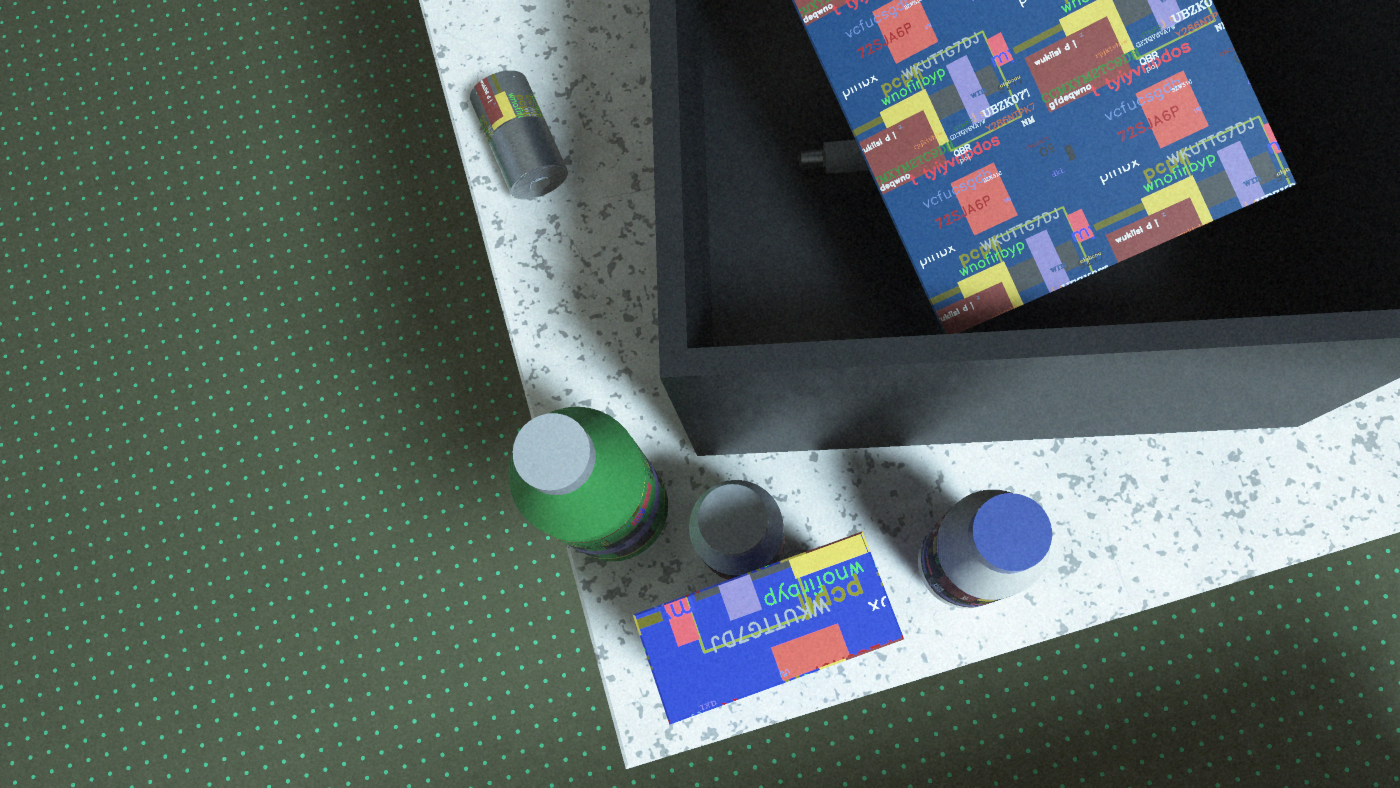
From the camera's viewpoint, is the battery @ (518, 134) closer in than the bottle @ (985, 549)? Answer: No.
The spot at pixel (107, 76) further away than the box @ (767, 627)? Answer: Yes.
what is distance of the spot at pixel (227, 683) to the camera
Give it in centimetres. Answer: 133
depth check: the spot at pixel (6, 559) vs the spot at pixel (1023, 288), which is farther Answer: spot at pixel (6, 559)
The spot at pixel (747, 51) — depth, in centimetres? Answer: 66
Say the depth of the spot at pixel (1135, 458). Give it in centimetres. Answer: 59
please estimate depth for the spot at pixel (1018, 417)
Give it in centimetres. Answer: 54
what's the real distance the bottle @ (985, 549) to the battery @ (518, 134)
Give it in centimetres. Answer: 33
